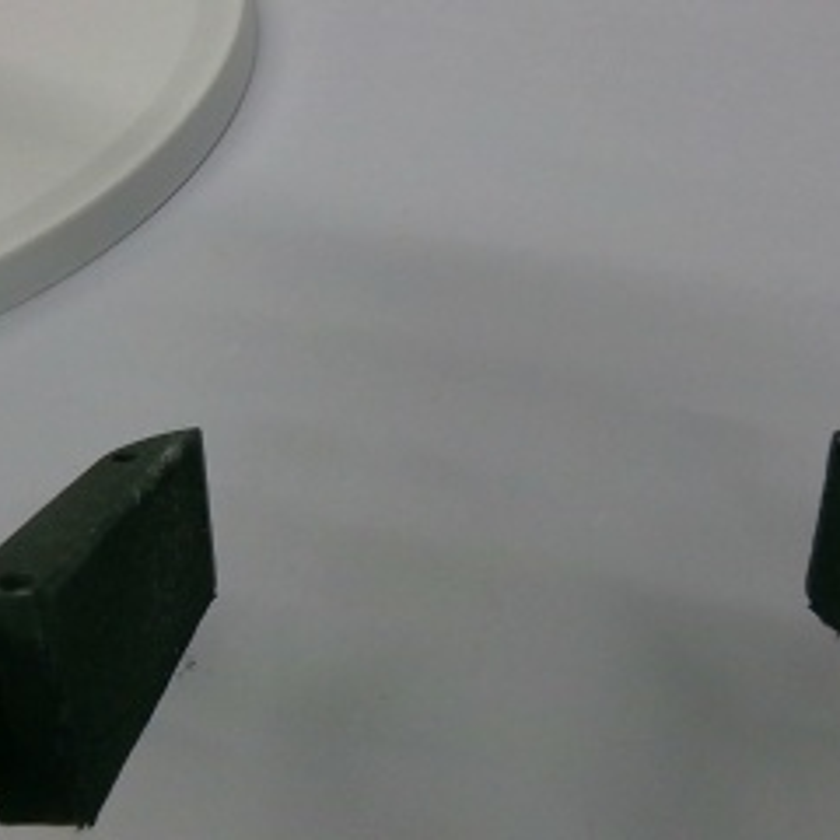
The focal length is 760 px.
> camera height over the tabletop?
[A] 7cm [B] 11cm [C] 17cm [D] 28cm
[B]
